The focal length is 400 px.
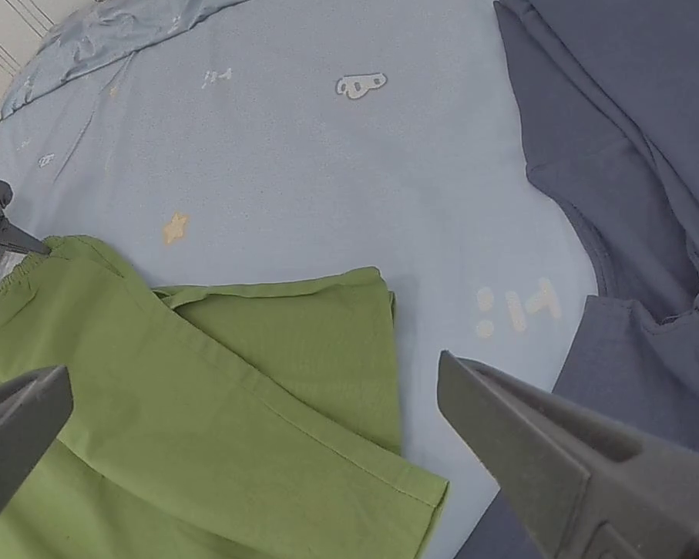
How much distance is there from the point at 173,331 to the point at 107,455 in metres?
0.102

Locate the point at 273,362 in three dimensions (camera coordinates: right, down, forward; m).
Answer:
(-0.049, 0.056, 0.269)

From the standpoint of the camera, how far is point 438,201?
11.30 inches

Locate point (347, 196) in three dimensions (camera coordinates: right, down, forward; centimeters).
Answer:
(-0.1, -6.4, 31.6)

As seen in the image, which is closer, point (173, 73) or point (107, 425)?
point (107, 425)

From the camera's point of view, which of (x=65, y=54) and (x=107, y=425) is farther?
(x=65, y=54)

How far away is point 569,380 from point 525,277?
6.5 cm

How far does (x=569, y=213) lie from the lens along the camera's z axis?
248mm

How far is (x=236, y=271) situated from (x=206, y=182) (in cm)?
12.1

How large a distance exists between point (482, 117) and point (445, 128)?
1.18 inches

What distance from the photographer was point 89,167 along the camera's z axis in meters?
0.489

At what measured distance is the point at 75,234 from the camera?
427mm

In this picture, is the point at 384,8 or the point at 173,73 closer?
the point at 384,8

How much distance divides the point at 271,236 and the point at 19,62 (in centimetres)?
192.1

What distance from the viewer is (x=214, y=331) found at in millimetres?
292

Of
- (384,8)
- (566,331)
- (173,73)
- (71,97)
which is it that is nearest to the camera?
(566,331)

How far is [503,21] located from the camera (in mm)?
325

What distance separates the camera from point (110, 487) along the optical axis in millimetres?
256

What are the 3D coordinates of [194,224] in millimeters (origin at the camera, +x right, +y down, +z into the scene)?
(-147, -49, 360)

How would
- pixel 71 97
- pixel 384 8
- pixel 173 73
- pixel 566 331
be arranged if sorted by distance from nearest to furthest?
pixel 566 331
pixel 384 8
pixel 173 73
pixel 71 97

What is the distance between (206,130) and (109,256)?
185mm

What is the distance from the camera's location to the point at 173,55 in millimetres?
556

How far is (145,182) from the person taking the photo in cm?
42.0
